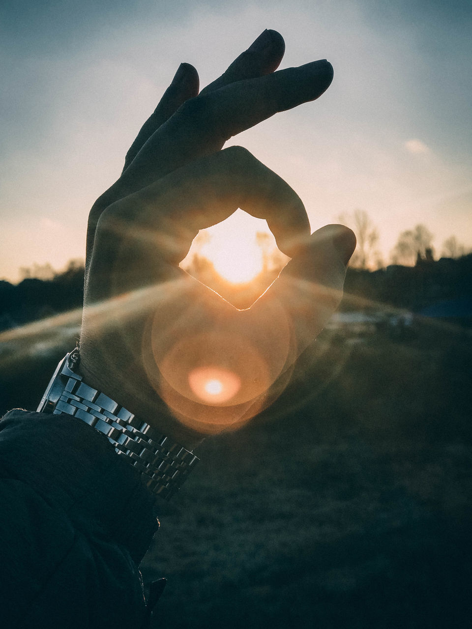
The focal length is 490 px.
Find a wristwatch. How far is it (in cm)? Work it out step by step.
Pixel: (118, 428)
Edges: (53, 375), (184, 480)
Span in pixels = √((184 − 53)² + (480 − 375)²) = 168 px
True span ≈ 6.3 cm
Depth = focal length × true span ÷ span in pixels = 490 × 6.3 ÷ 168 = 18.4 cm
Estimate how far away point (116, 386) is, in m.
0.187
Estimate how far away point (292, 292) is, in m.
0.171
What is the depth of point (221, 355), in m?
0.163
